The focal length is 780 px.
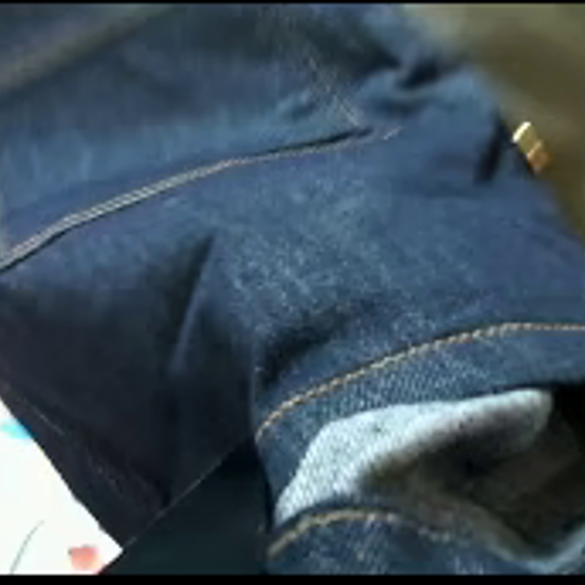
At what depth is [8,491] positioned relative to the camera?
504mm

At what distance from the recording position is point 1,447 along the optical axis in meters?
0.50

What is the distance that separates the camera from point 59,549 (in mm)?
497

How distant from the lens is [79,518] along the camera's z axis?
49.5 centimetres

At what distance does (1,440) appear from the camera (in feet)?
1.64

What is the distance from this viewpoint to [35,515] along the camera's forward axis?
19.72 inches

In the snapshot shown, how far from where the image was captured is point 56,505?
497 mm
